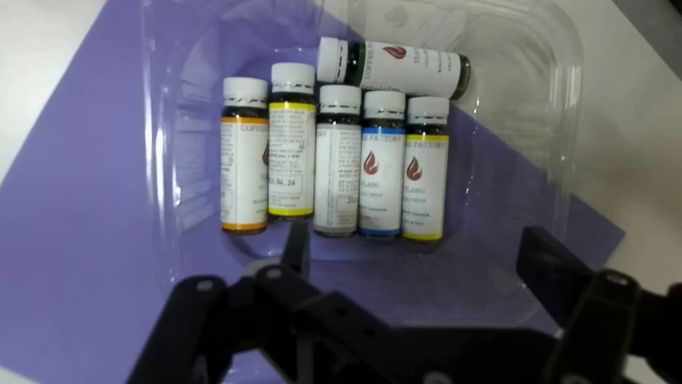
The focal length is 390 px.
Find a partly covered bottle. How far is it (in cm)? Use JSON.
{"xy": [370, 65], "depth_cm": 19.6}
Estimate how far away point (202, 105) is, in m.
0.211
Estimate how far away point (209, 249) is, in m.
0.223
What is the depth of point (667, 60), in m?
0.246
